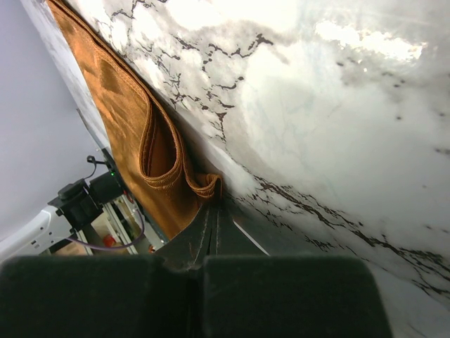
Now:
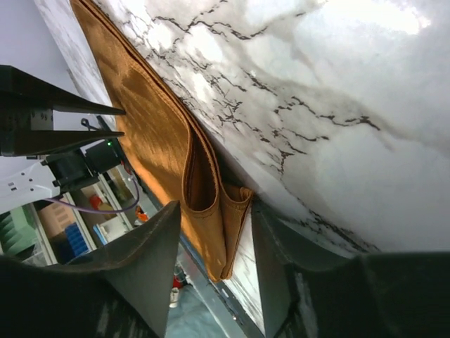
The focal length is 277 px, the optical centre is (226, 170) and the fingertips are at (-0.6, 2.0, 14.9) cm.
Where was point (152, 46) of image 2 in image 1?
[117, 48]
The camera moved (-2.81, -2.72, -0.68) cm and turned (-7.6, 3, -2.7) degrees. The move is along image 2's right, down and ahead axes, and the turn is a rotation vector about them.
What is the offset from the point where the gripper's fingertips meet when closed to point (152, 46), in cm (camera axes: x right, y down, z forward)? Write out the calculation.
In image 1: (117, 48)
Lens distortion: small
Without the rotation = (117, 48) rotated by (7.6, -3, 2.7) degrees = (98, -8)
Shift in x = 98 - 152 = -54 px
Pixels from centre = 98 - 226 = -128 px
Depth = (focal length × move right - pixels from centre × move ahead) / shift = (277 × (-2.81) - (-128) × (-0.68)) / (-54) = (-778.37 - 87.04) / (-54) = -865.41 / (-54) = 16.0 cm
Right of the camera = (x - centre x) × depth / focal length = (152 - 226) × 16.0 / 277 = -4.3 cm
Down from the camera = (y - centre y) × depth / focal length = (46 - 170) × 16.0 / 277 = -7.2 cm
Offset = (right, down, depth) - fingertips = (-4.3, -7.2, 16.0) - (-0.6, 2.0, 14.9) = (-3.7, -9.2, 1.1) cm
Is that point where the fingertips would close? no
